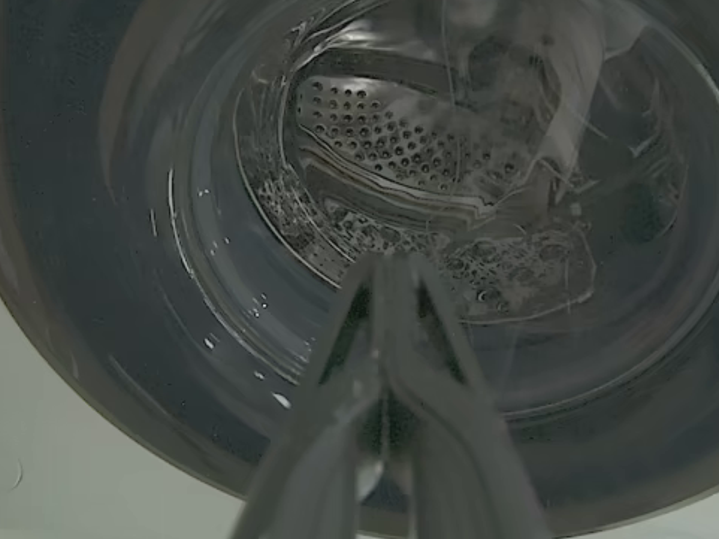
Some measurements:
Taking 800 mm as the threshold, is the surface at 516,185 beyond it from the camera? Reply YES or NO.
NO
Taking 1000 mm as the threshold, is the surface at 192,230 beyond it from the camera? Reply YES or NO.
NO
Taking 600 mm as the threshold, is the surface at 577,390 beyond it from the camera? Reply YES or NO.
NO
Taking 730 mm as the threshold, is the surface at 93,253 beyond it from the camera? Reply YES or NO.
NO
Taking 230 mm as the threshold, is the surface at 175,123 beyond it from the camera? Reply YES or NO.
YES
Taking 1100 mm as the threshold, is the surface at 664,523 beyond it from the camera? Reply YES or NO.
NO
